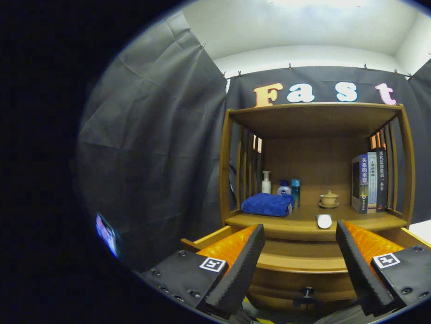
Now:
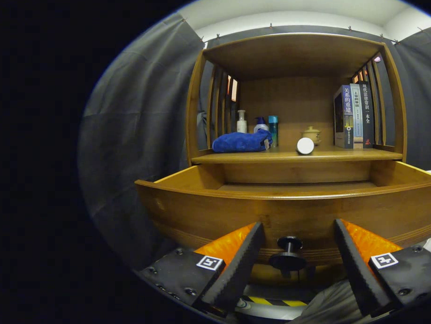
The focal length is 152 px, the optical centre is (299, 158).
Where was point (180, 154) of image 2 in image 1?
[205, 196]
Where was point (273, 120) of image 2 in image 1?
[296, 184]
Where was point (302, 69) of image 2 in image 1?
[323, 133]
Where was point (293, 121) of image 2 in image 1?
[313, 183]
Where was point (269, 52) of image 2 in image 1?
[293, 119]
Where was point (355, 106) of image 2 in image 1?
[371, 176]
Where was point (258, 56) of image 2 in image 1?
[283, 122]
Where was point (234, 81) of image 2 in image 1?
[259, 139]
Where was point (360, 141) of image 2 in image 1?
[373, 207]
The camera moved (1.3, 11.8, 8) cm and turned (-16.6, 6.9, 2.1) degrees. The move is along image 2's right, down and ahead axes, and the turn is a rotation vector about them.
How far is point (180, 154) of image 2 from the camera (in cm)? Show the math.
In image 1: (205, 196)
Lens distortion: too large to triangulate
Estimated depth ≈ 74.5 cm
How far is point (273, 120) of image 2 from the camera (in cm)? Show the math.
In image 1: (296, 184)
Lens distortion: too large to triangulate
Estimated depth ≈ 63.6 cm
